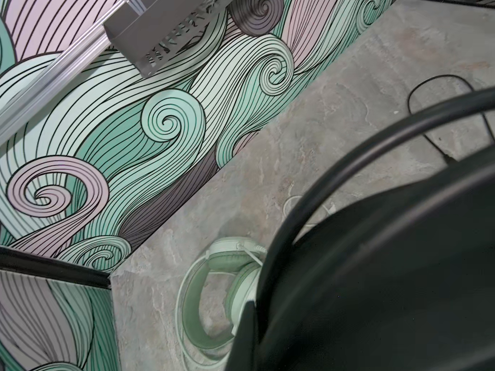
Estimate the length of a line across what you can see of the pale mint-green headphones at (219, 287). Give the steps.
Physical size: about 26.7 cm
Opposite edges: (183, 366), (242, 237)
Size in the image = sqrt((242 - 183)^2 + (366 - 237)^2) = 142 px
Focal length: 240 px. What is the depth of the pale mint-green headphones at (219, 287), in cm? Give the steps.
Distance from the camera = focal length * physical size / size in the image = 240 * 26.7 / 142 = 45.1 cm
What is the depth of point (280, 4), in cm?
55.9
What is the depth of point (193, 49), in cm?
51.7
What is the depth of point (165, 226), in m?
0.679
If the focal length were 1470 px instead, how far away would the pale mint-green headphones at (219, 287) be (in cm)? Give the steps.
Distance from the camera = focal length * physical size / size in the image = 1470 * 26.7 / 142 = 276.4 cm
